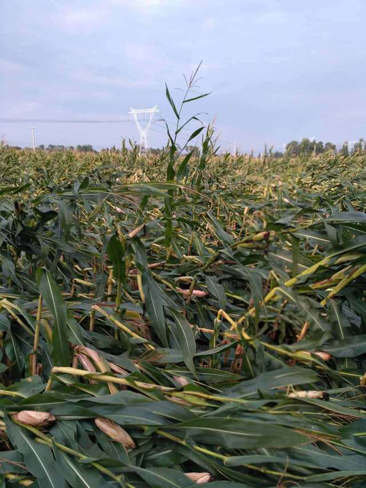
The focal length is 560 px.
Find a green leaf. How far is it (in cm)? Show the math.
Location: (240, 433)
Opposite edges: (169, 427), (310, 440)
Size in the image = √((310 - 169)² + (440 - 427)²) = 142 px
Physical size ≈ 60.0 cm
Distance from the camera = focal length × physical size / size in the image = 560 × 60.0 / 142 = 236.6 cm
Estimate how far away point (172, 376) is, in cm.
302.4
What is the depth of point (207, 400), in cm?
272.5
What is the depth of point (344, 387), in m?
3.08
